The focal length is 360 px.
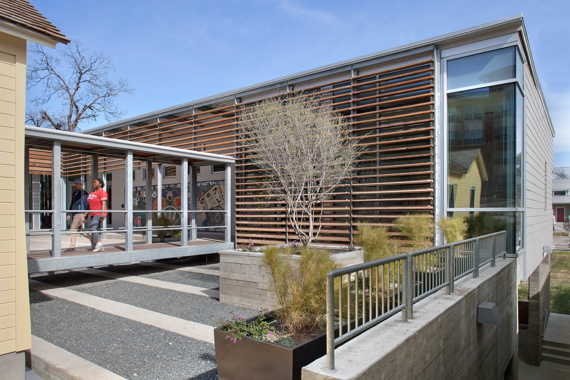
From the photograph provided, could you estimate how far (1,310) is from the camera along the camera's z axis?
385cm

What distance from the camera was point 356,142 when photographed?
9016 millimetres

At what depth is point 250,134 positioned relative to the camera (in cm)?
862

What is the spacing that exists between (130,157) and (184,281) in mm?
3165

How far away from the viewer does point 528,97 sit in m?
8.85

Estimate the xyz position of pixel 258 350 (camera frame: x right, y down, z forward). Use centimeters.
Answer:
(-21, 130, 293)

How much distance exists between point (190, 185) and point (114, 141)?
6013 millimetres

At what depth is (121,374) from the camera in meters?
3.67

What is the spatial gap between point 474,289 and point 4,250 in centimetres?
556

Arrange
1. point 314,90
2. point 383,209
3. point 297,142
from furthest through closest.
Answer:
1. point 314,90
2. point 383,209
3. point 297,142

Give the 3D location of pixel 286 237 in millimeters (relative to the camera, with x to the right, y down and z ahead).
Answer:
(41, 1374, 10578)

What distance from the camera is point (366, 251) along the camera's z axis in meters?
5.65

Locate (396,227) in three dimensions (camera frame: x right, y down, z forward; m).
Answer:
(2.38, 0.79, 7.75)

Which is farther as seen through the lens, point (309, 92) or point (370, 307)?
point (309, 92)

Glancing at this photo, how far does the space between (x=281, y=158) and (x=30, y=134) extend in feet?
15.3

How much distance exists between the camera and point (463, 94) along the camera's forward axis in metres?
8.41

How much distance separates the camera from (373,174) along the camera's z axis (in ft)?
30.3

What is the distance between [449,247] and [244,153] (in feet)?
26.7

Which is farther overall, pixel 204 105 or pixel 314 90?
pixel 204 105

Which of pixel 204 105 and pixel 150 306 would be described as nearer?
pixel 150 306

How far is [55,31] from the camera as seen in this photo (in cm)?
446

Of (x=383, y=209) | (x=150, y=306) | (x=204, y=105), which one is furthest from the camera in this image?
(x=204, y=105)

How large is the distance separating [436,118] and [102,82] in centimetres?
2433
